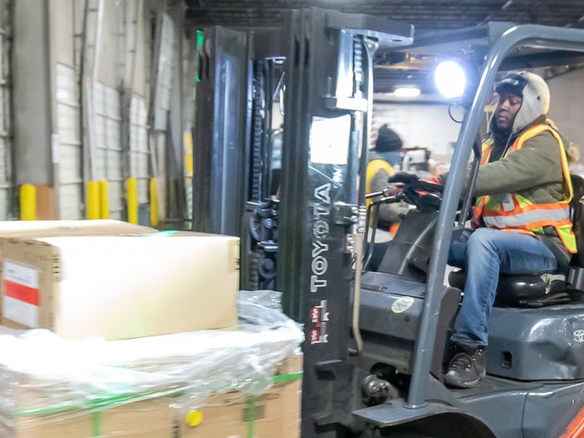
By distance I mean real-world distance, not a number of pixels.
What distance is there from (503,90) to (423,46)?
1.72ft

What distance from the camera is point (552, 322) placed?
429 centimetres

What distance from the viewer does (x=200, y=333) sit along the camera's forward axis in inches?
111

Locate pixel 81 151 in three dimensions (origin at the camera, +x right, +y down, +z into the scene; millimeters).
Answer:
(-3546, -1110, 14670)

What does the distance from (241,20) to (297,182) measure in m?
29.9

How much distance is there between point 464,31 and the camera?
3901mm

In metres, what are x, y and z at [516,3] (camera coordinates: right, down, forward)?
(6.62, -6.39, 28.27)

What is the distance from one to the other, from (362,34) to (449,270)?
133 cm

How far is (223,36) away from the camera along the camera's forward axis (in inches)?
156

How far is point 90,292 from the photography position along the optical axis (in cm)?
256

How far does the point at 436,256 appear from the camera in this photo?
12.2ft

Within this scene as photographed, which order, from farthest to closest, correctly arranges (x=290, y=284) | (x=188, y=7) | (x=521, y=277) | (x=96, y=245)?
(x=188, y=7)
(x=521, y=277)
(x=290, y=284)
(x=96, y=245)

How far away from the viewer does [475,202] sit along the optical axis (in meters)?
4.38

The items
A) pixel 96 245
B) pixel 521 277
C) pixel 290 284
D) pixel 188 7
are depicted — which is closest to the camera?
pixel 96 245

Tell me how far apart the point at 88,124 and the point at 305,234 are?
11694 mm

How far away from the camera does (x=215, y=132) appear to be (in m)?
4.03

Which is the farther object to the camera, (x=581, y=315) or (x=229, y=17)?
(x=229, y=17)

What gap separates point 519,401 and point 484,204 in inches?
37.4

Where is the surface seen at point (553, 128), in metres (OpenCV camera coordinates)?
(1.17, -0.40, 4.24)

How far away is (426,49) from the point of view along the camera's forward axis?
408 cm

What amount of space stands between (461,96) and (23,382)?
7.91ft

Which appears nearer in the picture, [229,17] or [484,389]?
[484,389]

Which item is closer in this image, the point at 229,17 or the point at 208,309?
the point at 208,309
